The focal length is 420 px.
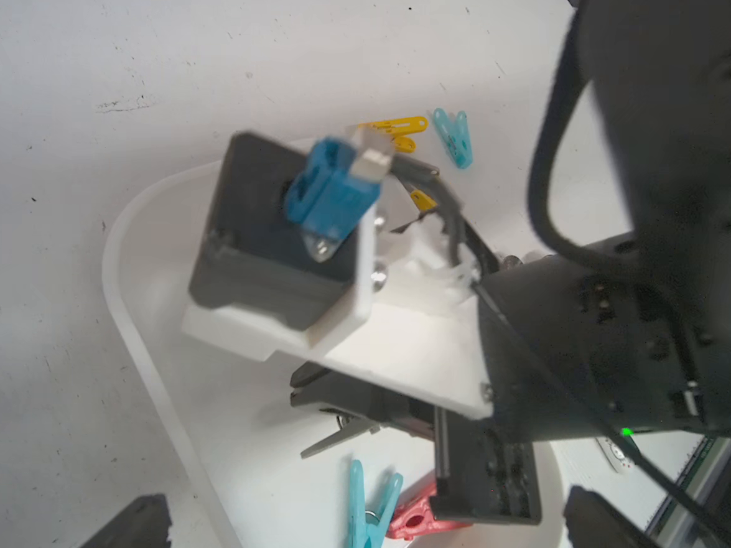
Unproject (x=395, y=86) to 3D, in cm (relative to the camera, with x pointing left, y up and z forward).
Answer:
(-2.9, 16.8, 39.8)

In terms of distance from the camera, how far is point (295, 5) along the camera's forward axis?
37.9cm

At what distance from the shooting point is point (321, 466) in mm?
244

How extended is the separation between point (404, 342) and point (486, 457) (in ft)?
0.168

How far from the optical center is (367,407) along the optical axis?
15.6 cm

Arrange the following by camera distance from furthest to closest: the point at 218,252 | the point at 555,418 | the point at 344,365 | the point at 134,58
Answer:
the point at 134,58, the point at 555,418, the point at 344,365, the point at 218,252

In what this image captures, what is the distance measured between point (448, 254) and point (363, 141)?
0.047 metres

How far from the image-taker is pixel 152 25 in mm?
301

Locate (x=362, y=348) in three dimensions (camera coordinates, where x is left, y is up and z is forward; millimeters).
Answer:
(1, -19, 111)

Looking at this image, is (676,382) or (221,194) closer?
(221,194)

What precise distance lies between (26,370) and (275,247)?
0.191 m

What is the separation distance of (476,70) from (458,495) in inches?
17.61

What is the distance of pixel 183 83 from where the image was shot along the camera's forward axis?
0.968ft

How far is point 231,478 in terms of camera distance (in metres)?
0.220

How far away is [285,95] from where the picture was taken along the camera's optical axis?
0.334 m

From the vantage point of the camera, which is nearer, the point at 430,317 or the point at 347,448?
the point at 430,317

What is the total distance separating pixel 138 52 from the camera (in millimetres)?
288

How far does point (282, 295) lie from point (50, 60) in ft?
0.925

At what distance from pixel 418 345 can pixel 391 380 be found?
1.3cm

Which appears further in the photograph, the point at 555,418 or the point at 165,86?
the point at 165,86

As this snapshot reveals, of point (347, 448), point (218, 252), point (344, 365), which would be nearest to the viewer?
point (218, 252)

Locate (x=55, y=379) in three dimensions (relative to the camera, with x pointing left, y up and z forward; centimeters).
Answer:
(15.5, -5.0, 20.0)

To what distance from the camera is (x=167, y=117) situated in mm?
280
